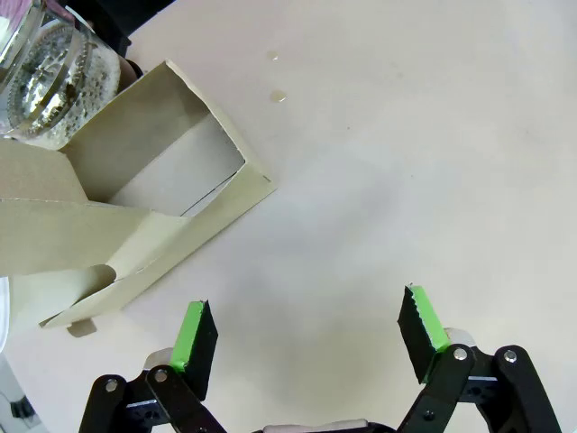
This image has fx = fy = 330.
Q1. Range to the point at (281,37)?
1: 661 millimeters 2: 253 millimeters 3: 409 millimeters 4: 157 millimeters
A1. 2

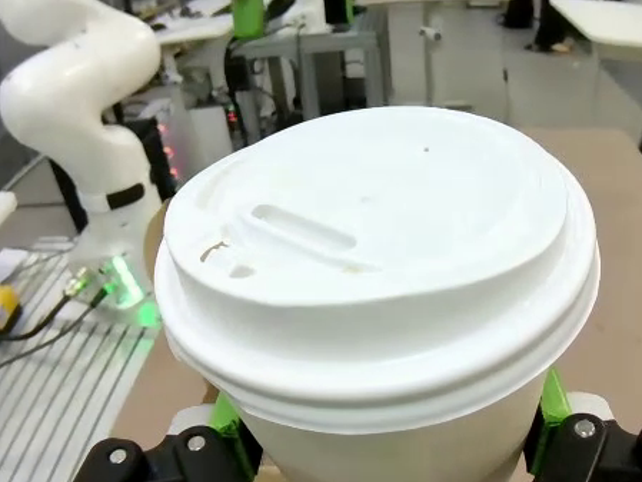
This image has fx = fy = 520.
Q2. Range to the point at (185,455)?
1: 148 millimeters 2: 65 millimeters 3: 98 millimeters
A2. 3

